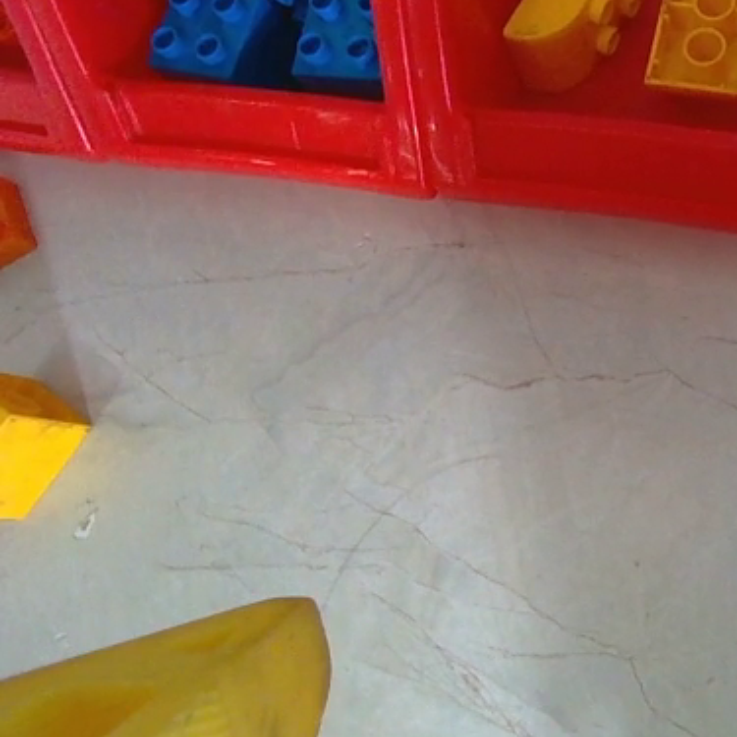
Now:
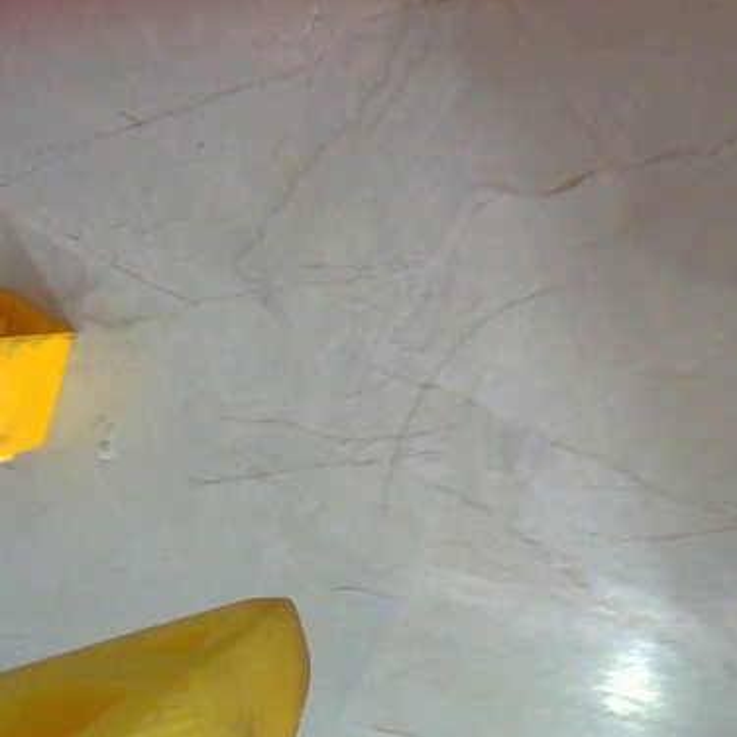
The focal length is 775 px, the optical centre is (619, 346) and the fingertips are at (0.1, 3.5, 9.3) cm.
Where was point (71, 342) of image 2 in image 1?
[86, 434]
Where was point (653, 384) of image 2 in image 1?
[558, 534]
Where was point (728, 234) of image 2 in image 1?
[627, 436]
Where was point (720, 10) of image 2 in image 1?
[644, 293]
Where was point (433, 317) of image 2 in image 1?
[402, 461]
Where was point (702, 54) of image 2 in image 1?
[629, 316]
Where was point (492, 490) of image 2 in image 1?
[417, 602]
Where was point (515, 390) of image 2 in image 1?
[453, 525]
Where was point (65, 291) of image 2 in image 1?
[96, 393]
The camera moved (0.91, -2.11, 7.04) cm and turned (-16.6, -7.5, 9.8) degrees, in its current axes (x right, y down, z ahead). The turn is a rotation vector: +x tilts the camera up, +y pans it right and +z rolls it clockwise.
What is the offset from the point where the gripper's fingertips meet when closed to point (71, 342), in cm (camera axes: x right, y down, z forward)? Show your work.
Match in image 1: (86, 434)
Lens distortion: small
With the camera's turn undone = (86, 434) rotated by (16.6, 7.5, -9.8) degrees = (228, 285)
Parallax in x = 228 - 71 = 157 px
Pixels from centre = 228 - 619 = -391 px
Depth = (focal length · move right - pixels from centre · move ahead) / parallax = (775 · 0.91 - (-391) · 7.04) / 157 = (705.25 - (-2752.64)) / 157 = 3457.89 / 157 = 22.0 cm
Right of the camera ≈ -15.8 cm
Down from the camera ≈ -0.1 cm
From the fingertips = (right, down, depth) - fingertips = (-15.8, -0.1, 22.0) - (0.1, 3.5, 9.3) = (-15.9, -3.6, 12.7) cm
Would the fingertips close on that exact spot? no
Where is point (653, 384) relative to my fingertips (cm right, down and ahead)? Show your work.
Match in image 1: (558, 534)
Lens distortion: small
With the camera's turn undone = (558, 534) rotated by (16.6, 7.5, -9.8) degrees = (673, 305)
Parallax in y = 305 - 384 = -79 px
Pixels from centre = 305 - 346 = -41 px
Depth = (focal length · move down - pixels from centre · move ahead) / parallax = (775 · (-2.11) - (-41) · 7.04) / (-79) = (-1635.25 - (-288.64)) / (-79) = -1346.61 / (-79) = 17.0 cm
Right of the camera = (x - centre x) · depth / focal length = (653 - 619) · 17.0 / 775 = 0.7 cm
Down from the camera = (y - centre y) · depth / focal length = (384 - 346) · 17.0 / 775 = 0.8 cm
From the fingertips = (right, down, depth) - fingertips = (0.7, 0.8, 17.0) - (0.1, 3.5, 9.3) = (0.6, -2.7, 7.7) cm
Would the fingertips close on that exact spot? no
